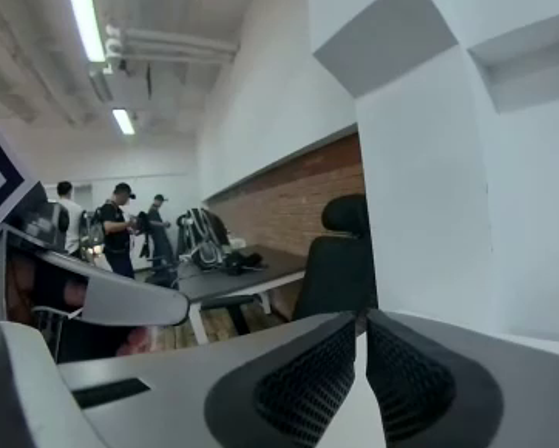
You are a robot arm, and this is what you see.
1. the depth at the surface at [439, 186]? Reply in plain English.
From the lens, the surface at [439, 186] is about 0.409 meters away.
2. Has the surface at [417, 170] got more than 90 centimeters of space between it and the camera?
no
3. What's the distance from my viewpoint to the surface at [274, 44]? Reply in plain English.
The distance from the camera to the surface at [274, 44] is 1.107 meters.
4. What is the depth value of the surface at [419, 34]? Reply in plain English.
Measured from the camera, the surface at [419, 34] is 0.324 meters away.
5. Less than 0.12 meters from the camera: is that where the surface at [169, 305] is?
no
